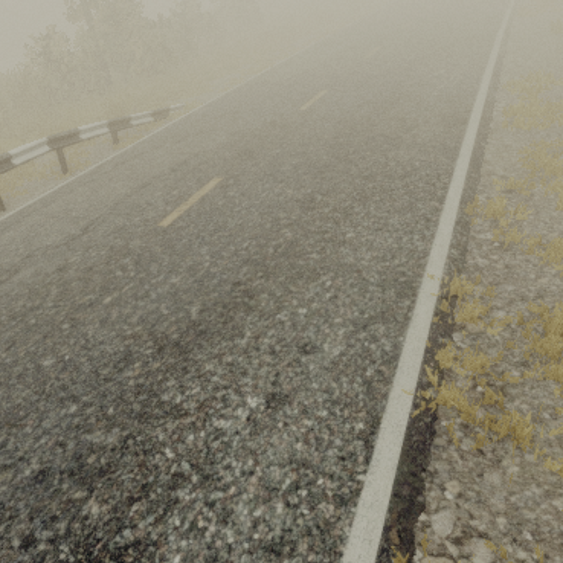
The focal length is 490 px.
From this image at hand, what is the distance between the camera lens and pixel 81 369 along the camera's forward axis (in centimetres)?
430

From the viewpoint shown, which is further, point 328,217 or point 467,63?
point 467,63

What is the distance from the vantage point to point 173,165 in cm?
906

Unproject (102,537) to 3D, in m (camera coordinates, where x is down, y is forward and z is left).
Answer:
(1.60, 2.99, 1.13)

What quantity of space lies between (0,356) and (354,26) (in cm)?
2380

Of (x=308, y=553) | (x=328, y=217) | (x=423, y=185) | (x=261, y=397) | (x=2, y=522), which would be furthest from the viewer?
(x=423, y=185)

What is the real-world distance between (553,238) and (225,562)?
4.94 meters

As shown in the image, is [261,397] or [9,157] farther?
[9,157]

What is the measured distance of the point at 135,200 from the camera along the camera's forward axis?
7756 millimetres

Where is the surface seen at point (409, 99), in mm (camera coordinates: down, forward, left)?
(-3925, 10782, -2700)

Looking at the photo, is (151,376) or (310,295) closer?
(151,376)

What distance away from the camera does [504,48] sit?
1473 centimetres

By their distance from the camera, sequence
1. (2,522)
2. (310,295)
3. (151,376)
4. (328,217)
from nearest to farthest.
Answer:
(2,522) < (151,376) < (310,295) < (328,217)

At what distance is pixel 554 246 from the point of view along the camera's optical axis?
5.53 meters

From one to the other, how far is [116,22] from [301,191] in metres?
14.2

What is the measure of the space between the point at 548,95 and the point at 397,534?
1025 centimetres

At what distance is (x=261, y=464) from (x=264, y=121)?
887 centimetres

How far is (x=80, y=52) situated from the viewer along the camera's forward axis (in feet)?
55.7

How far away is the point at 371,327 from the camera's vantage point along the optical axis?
4.54 metres

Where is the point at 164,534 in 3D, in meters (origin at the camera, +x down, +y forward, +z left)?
(1.56, 2.99, 0.74)

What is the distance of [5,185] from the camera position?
10.3m

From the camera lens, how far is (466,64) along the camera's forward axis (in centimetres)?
1306

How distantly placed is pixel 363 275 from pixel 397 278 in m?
0.33
